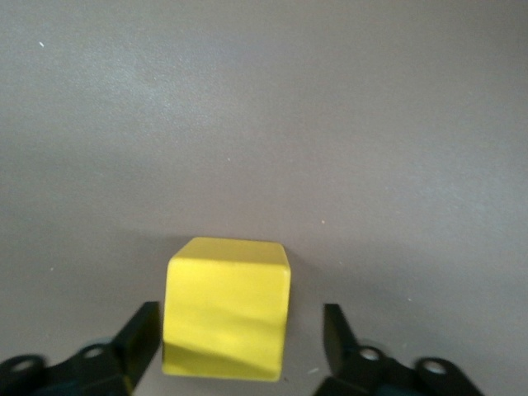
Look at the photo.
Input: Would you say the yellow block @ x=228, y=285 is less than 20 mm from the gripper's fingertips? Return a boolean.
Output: false
